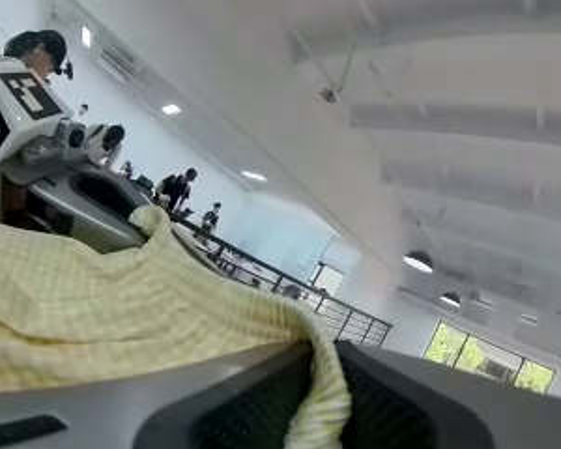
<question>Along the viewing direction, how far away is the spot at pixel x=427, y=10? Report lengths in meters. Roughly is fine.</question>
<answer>~2.0 meters</answer>
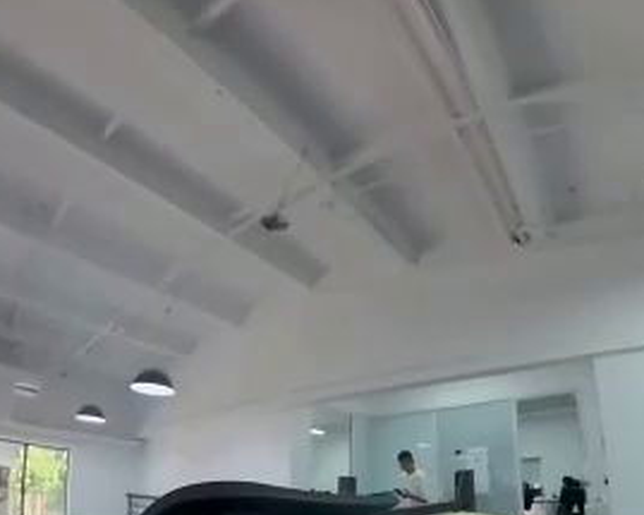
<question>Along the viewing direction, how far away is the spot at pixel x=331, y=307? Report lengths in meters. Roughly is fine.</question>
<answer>~4.7 meters</answer>
